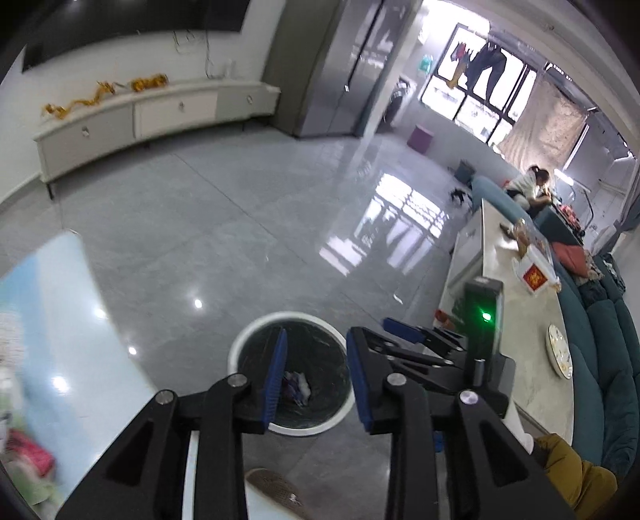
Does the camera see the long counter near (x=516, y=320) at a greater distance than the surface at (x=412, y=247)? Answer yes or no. no
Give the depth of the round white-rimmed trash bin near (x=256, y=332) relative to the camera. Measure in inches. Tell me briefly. The round white-rimmed trash bin near (x=256, y=332) is at a depth of 17.8 inches.
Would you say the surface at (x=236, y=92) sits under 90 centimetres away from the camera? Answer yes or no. no
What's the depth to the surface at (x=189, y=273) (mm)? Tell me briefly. The surface at (x=189, y=273) sits 769 millimetres from the camera.
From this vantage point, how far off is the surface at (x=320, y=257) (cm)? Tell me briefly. The surface at (x=320, y=257) sits 100.9 centimetres from the camera.
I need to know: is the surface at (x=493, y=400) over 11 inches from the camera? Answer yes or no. no
